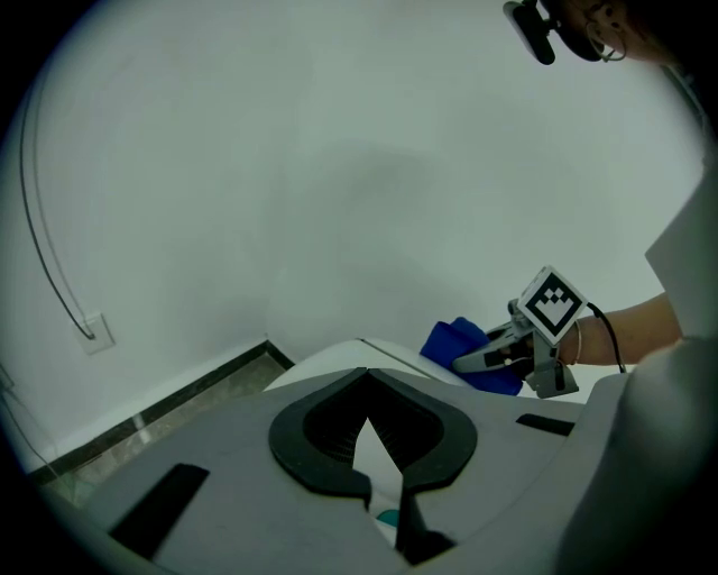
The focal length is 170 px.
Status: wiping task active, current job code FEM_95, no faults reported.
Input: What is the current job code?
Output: The current job code is FEM_95.
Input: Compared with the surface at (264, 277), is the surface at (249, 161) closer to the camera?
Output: Yes
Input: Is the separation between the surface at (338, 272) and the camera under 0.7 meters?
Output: Yes
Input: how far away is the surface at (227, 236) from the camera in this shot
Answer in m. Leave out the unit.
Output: 0.399
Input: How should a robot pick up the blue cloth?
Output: Pinch a raised fold and lift gently
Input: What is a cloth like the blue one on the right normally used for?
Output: It is normally used for wiping and cleaning surfaces.
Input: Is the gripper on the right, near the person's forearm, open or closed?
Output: Closed, holding something
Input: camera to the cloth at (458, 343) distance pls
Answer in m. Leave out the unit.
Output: 0.220
